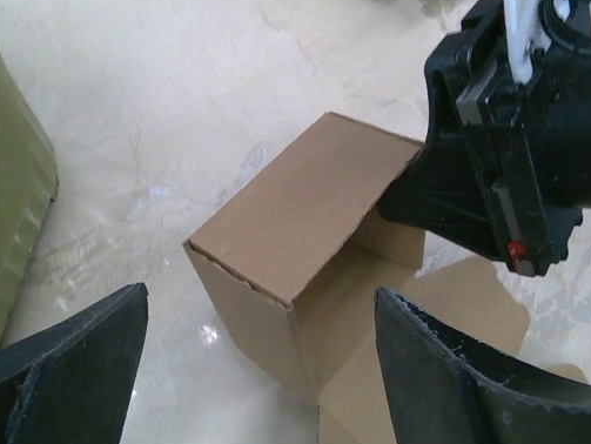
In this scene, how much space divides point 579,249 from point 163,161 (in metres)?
0.345

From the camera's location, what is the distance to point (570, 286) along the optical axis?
14.41 inches

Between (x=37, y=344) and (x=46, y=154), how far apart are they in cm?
23.7

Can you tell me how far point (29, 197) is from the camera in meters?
0.277

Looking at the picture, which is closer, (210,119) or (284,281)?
(284,281)

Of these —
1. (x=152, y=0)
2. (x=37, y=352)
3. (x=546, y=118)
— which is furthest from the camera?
(x=152, y=0)

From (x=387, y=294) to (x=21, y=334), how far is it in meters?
0.276

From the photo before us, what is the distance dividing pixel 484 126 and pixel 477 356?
8.6 centimetres

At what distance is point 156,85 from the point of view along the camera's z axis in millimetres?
382

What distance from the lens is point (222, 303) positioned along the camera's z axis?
23.8cm

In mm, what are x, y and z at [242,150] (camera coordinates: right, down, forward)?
(-43, -58, 370)

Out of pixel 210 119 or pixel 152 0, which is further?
pixel 152 0

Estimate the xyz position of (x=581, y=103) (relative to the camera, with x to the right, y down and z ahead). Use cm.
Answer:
(9.1, -3.8, 14.6)

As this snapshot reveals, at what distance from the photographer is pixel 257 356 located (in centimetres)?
26.7

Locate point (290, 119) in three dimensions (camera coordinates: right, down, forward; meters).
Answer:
(-0.004, -0.087, 0.386)

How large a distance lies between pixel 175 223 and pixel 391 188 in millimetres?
176

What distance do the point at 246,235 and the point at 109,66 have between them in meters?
0.259

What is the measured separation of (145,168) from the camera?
1.164 feet

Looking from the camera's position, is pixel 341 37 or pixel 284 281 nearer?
pixel 284 281

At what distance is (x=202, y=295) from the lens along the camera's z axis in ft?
1.073

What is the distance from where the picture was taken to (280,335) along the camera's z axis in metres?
0.215

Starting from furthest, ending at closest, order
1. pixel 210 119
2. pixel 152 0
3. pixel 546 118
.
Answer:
pixel 152 0 → pixel 210 119 → pixel 546 118

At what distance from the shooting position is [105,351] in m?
0.110
